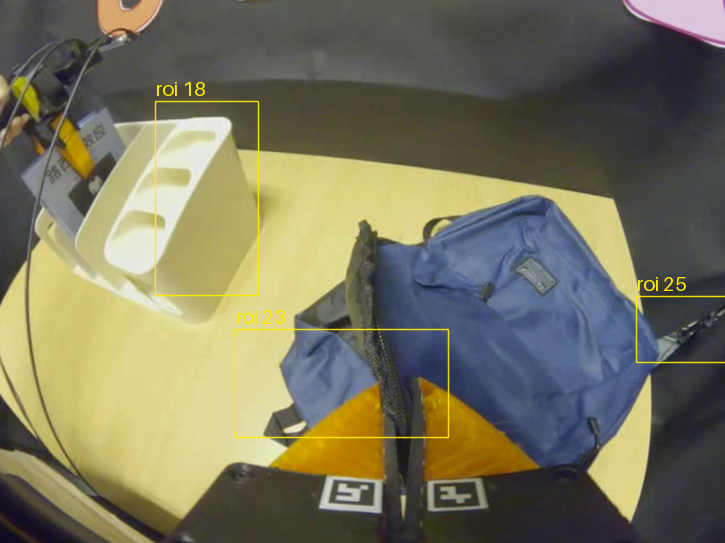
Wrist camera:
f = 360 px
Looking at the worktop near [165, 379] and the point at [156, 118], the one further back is the point at [156, 118].
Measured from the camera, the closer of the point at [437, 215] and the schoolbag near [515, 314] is the schoolbag near [515, 314].
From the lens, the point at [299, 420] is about 333 mm away.
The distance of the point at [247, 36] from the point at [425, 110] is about 313 mm.
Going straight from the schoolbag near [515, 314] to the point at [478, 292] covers 48 mm.
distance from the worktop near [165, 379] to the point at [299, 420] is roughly 195 mm
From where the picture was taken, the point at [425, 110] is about 431 mm away.
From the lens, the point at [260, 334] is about 408 mm away.
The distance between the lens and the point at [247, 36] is 391 mm.
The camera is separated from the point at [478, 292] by 351 mm.
